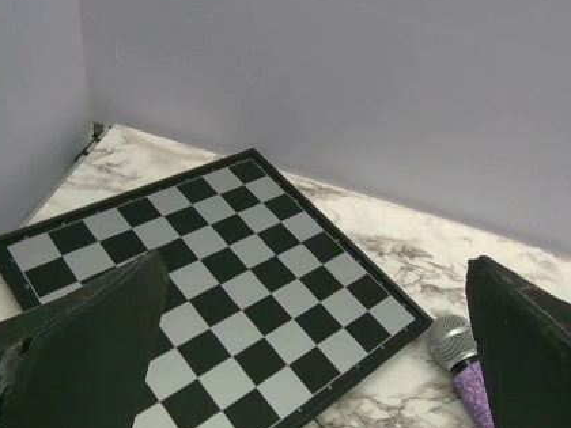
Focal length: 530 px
- gripper pushed 40 centimetres where it points... still short of the chessboard at (x=280, y=318)? Answer yes or no.
- No
- Work out how far left or right the chessboard at (x=280, y=318) is from the claw. (in centimetres) Reply in plain English.
- About 4.7 centimetres to the left, I think.
